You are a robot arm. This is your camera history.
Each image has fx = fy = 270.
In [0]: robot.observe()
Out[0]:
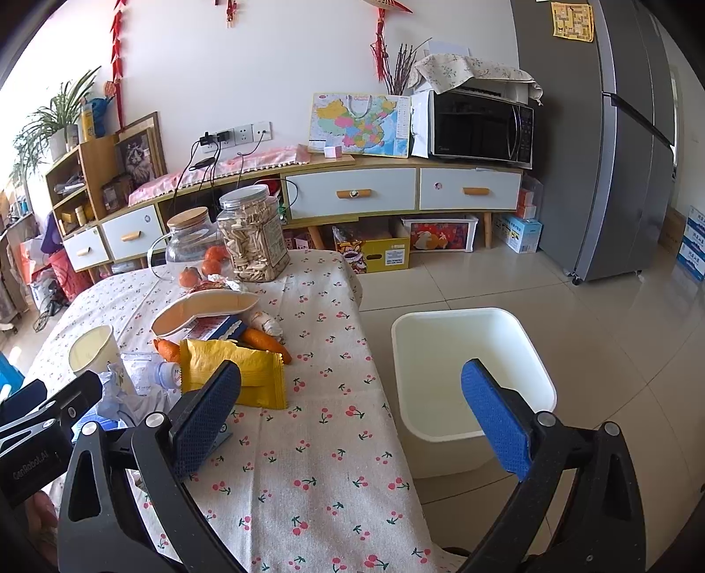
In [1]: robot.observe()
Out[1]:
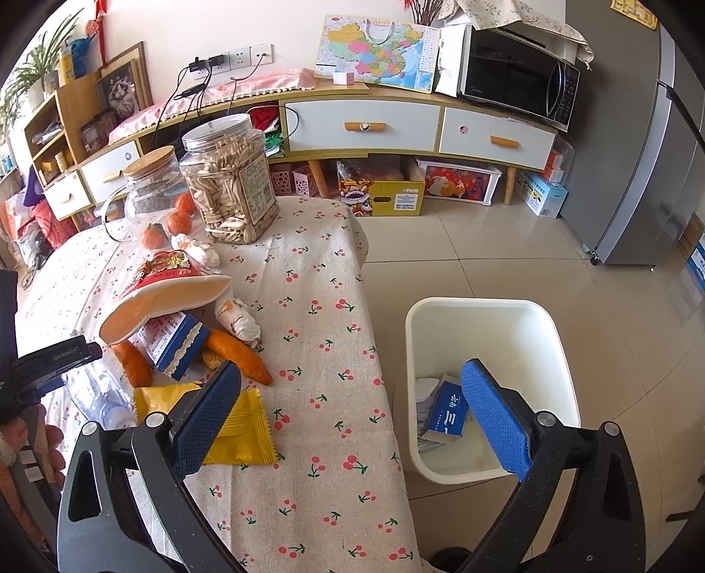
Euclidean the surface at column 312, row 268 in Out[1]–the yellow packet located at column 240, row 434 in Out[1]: 193 mm
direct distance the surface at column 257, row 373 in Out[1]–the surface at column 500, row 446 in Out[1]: 187 mm
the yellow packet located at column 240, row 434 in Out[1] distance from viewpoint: 164 mm
